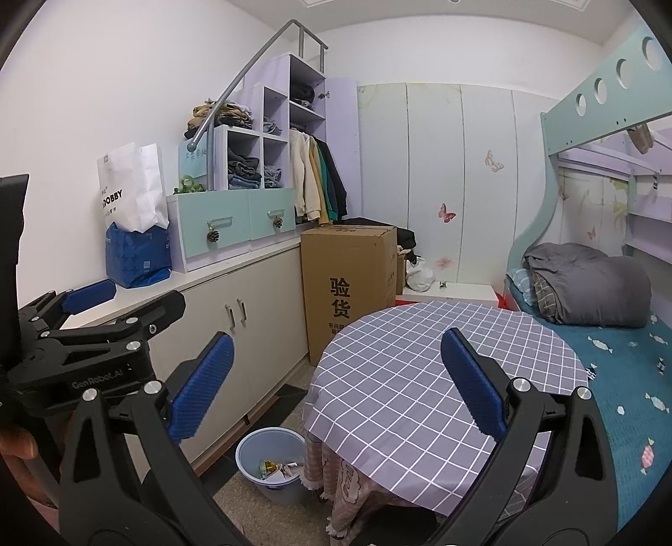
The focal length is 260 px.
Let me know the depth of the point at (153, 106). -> approx. 2.8 ft
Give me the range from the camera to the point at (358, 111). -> approx. 5.6 ft
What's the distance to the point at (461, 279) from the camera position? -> approx. 5.7 ft
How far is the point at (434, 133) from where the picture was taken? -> approx. 5.1 ft
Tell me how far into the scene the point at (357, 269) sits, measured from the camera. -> approx. 4.1 ft
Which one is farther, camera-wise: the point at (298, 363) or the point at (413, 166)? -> the point at (413, 166)
